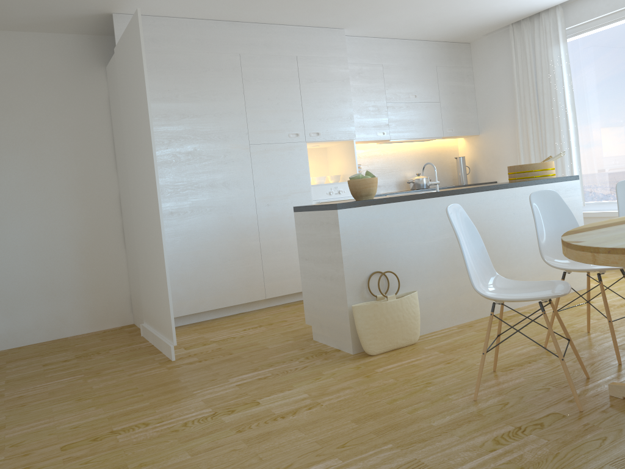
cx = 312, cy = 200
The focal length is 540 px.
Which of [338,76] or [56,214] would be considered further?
[338,76]

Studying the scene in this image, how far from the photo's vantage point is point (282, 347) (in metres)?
3.72

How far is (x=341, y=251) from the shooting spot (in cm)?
337

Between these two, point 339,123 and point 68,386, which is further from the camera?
point 339,123

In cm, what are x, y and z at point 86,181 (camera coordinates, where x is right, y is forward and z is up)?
(-205, 491, 17)

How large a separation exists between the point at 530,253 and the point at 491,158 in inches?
105

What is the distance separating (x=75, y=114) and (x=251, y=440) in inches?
144

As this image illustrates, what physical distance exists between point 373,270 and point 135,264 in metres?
2.28

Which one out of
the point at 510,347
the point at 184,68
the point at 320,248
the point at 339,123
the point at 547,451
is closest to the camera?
the point at 547,451

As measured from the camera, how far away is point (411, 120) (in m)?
6.25

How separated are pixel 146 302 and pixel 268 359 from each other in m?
1.37

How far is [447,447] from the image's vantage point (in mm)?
2072

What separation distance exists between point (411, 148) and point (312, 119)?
1.84 m

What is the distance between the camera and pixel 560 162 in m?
5.71

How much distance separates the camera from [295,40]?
5.32m

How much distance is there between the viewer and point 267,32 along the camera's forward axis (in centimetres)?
518

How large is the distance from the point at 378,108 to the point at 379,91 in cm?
19

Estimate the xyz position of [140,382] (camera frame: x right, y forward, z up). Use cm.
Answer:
(-104, 327, -110)

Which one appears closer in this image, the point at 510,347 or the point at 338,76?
the point at 510,347

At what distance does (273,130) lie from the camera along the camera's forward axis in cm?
517

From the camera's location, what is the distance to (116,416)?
2.76 meters

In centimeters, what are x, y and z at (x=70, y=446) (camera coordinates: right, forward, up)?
(-110, 245, -112)

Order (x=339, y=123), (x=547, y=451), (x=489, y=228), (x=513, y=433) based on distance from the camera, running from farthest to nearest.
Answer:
(x=339, y=123), (x=489, y=228), (x=513, y=433), (x=547, y=451)
